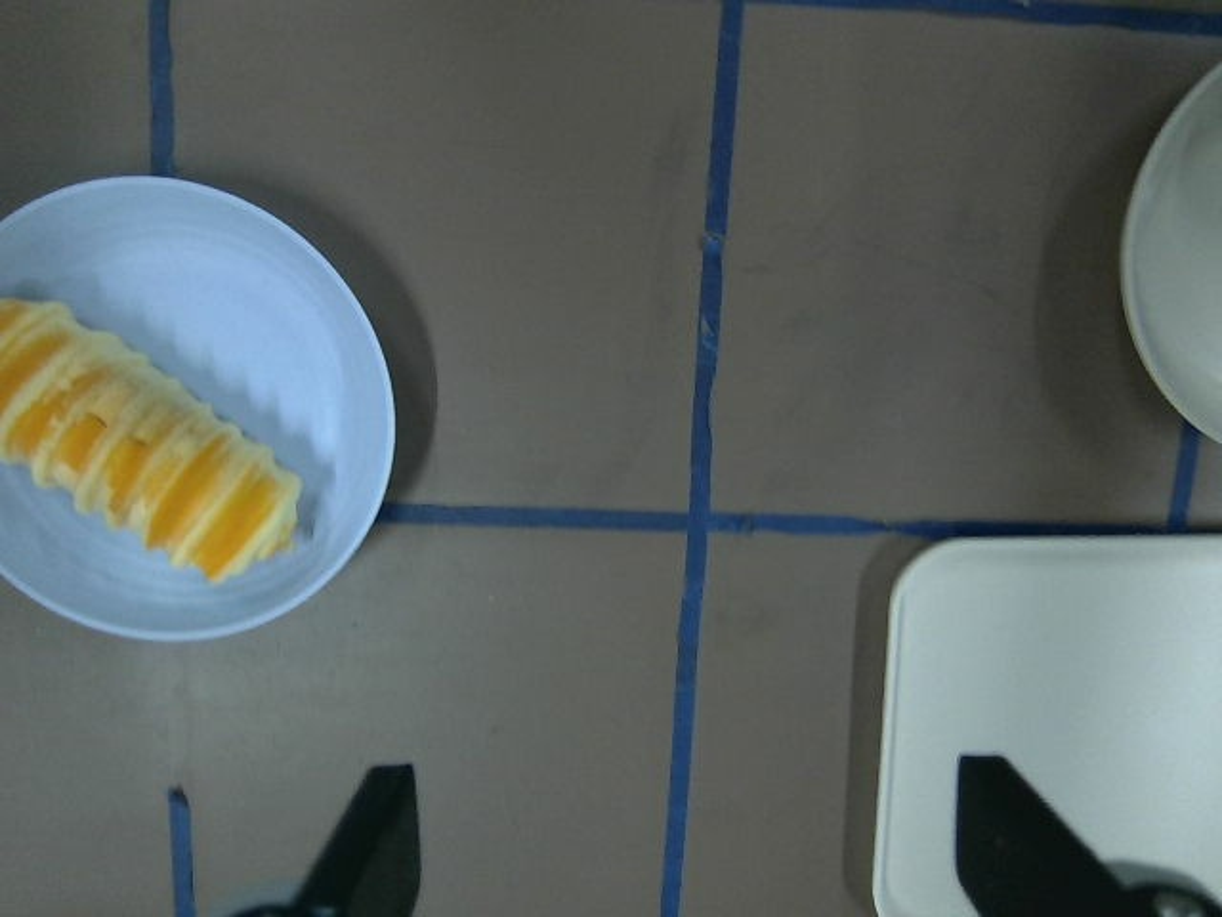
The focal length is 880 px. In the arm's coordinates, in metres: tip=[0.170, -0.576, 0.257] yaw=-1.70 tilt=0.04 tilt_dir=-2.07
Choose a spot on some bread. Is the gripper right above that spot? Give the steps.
Bread: pixel (104, 428)
Spot straight below the gripper: (620, 521)
Error right in the image ≈ -0.212 m
Error up in the image ≈ 0.053 m
Image right, in the arm's axes = (cos(yaw), sin(yaw)) = (cos(-1.70), sin(-1.70)) = (-0.129, -0.992)
Image up, in the arm's axes = (-sin(yaw), cos(yaw)) = (0.992, -0.129)
Move = error right × image right + error up × image up = -0.212 × (-0.129, -0.992) + 0.053 × (0.992, -0.129) = (0.080, 0.203) m
New position = tip + move = (0.170, -0.576) + (0.080, 0.203) = (0.250, -0.373) m
Distance to move = √(0.080² + 0.203²) = 0.218 m
Lined up (within 0.02 m)? 0.218 ≥ 0.02, so no
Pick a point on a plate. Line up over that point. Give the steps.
Plate: pixel (176, 266)
Spot straight below the gripper: (620, 521)
Error right in the image ≈ -0.193 m
Error up in the image ≈ 0.122 m
Image right, in the arm's axes = (cos(yaw), sin(yaw)) = (cos(-1.70), sin(-1.70)) = (-0.129, -0.992)
Image up, in the arm's axes = (-sin(yaw), cos(yaw)) = (0.992, -0.129)
Move = error right × image right + error up × image up = -0.193 × (-0.129, -0.992) + 0.122 × (0.992, -0.129) = (0.146, 0.176) m
New position = tip + move = (0.170, -0.576) + (0.146, 0.176) = (0.316, -0.400) m
Distance to move = √(0.146² + 0.176²) = 0.229 m
Already lined up (within 0.02 m)? 0.229 ≥ 0.02, so no
